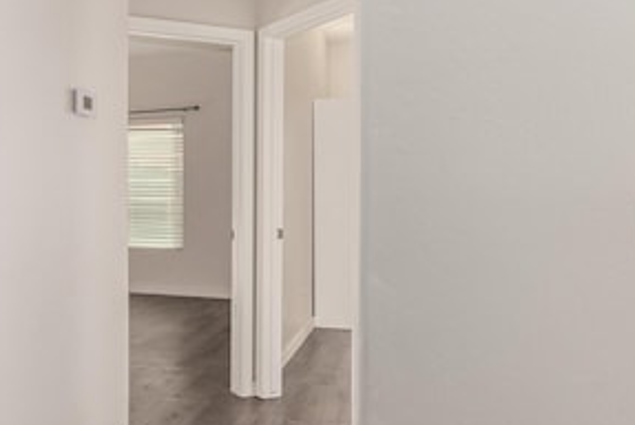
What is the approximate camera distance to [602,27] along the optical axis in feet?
6.38

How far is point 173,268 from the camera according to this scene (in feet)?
28.0

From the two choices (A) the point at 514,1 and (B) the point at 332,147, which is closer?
(A) the point at 514,1

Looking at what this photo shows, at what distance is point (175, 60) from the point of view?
8423mm

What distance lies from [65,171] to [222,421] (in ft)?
5.98

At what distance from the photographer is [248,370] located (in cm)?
443

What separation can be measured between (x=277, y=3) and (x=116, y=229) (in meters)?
1.81

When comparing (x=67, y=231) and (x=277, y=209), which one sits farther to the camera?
(x=277, y=209)

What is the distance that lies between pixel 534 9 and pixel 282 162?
2722 mm

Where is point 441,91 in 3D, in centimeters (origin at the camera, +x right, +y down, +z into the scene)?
(31, -32, 202)

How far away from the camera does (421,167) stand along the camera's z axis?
203 centimetres

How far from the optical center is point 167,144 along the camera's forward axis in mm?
8568

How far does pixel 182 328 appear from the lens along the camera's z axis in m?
6.48

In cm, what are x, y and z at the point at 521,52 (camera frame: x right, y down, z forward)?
(49, -40, 198)

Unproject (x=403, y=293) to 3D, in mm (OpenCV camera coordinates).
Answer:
(214, 213, 2037)

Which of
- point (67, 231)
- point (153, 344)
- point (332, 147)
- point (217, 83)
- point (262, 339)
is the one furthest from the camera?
point (217, 83)

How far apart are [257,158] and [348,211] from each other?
2.81 m

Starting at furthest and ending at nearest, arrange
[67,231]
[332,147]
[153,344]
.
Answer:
[332,147] > [153,344] > [67,231]

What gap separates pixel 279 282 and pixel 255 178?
0.66 meters

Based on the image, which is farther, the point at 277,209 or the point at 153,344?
the point at 153,344

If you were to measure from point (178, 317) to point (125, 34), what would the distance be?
417cm

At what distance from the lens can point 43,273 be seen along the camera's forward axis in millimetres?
2512

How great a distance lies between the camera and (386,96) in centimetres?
204
